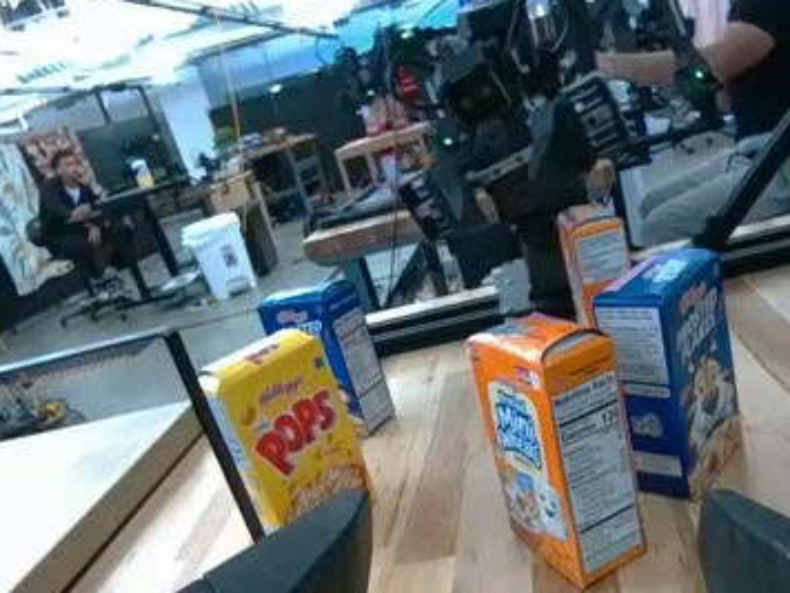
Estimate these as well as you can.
Question: Which way should someone move the orange box at pixel (x=547, y=360) so it appears centred left-to-right in the photo, with the camera unchanged?
Answer: left

Question: fingertips to the left of the blue cereal box at pixel (x=660, y=312)?
Answer: Yes.

Question: Is 6 in of forward travel too little to carry the fingertips to the point where they line up with the blue cereal box at pixel (x=660, y=312)?
Answer: Yes.

